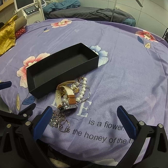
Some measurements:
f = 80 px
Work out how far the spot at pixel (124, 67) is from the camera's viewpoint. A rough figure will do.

Maybe 9 in.

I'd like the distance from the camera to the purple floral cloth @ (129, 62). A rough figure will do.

9 in or so.

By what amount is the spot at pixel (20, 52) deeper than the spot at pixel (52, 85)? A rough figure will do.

Roughly 5 in.

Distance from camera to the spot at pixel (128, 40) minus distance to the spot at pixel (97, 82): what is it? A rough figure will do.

It's 4 in farther away.

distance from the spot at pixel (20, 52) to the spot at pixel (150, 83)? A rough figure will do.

~23 in

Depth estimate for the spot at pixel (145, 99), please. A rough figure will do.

6 in, roughly.

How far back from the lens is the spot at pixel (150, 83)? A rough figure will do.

Estimated at 7 in.

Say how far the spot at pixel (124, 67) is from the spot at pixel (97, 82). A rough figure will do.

It comes to 4 in.

